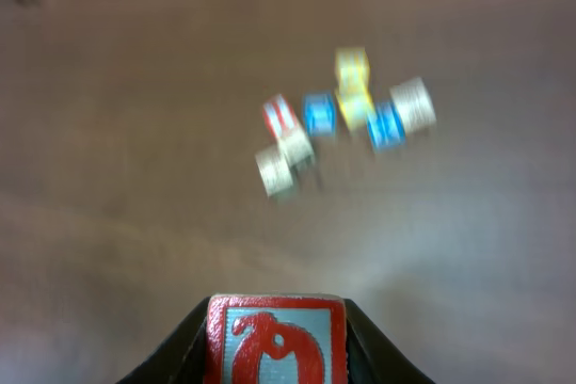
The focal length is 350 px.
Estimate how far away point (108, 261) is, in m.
0.439
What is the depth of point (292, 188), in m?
0.380
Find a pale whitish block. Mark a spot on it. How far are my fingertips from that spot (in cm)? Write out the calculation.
Where the fingertips would meet: at (275, 317), depth ≈ 9.5 cm
Pale whitish block: at (405, 99), depth ≈ 36.4 cm
Ahead = object depth − fingertip depth = 36.4 − 9.5 = 26.9 cm
Right of the fingertips ≈ 13.7 cm
Down from the fingertips ≈ -13.1 cm
Total distance = √(ahead² + right² + down²) = √(26.9² + 13.7² + (-13.1)²) = 32.9 cm
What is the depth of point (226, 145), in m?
0.427
